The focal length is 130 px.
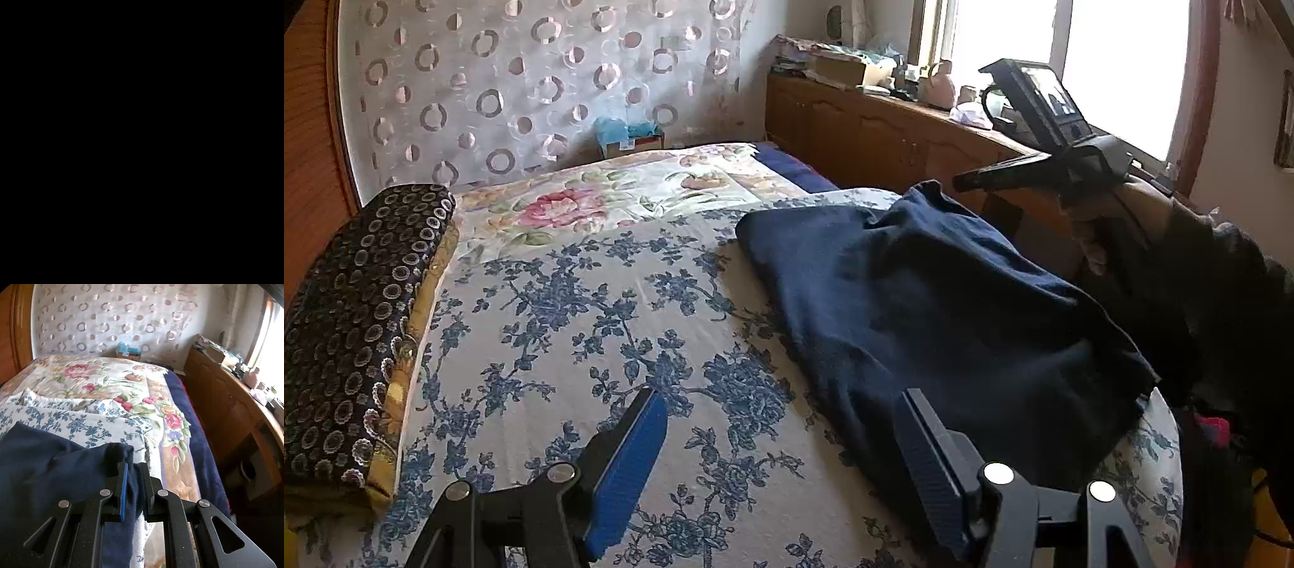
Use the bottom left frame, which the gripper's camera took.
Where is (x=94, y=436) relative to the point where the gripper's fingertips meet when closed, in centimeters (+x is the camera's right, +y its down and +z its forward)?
(-7.3, -2.4, 9.1)

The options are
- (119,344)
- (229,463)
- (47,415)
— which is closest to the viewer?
(47,415)

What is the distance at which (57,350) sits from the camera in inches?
58.29

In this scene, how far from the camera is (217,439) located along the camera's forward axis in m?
1.108

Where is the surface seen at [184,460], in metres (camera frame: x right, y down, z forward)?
(0.179, 0.143, 0.534)

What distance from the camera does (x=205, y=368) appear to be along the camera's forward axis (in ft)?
4.459

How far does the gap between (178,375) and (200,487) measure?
5.583 feet

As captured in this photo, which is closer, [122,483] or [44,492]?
[122,483]

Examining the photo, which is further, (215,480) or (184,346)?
(184,346)

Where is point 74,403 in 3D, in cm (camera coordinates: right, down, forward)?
(-34.1, -11.9, 62.4)

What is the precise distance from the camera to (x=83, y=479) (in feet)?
0.453

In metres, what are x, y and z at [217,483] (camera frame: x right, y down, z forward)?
(0.321, 0.235, 0.470)

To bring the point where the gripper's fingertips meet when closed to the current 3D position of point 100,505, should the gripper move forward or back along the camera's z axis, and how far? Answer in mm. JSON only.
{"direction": "back", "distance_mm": 66}

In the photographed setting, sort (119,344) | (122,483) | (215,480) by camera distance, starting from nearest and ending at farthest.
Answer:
(122,483)
(215,480)
(119,344)

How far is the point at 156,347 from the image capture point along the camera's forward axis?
1633 millimetres

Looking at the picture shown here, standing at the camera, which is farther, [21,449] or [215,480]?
[215,480]

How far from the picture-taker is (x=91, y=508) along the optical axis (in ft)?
0.191

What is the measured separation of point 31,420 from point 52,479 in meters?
0.163

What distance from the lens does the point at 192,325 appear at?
1.394m

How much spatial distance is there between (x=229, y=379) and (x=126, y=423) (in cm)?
120.4

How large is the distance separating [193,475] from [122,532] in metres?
0.463

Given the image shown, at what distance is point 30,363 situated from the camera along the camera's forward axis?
2.807ft

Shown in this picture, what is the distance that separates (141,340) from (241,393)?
1.397m

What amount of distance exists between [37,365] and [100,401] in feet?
3.003

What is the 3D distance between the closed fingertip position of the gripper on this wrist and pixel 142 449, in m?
0.092

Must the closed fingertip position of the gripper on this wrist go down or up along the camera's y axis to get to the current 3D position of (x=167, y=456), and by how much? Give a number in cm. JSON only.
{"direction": "down", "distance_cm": 7.7}

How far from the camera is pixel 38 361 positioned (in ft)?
2.915
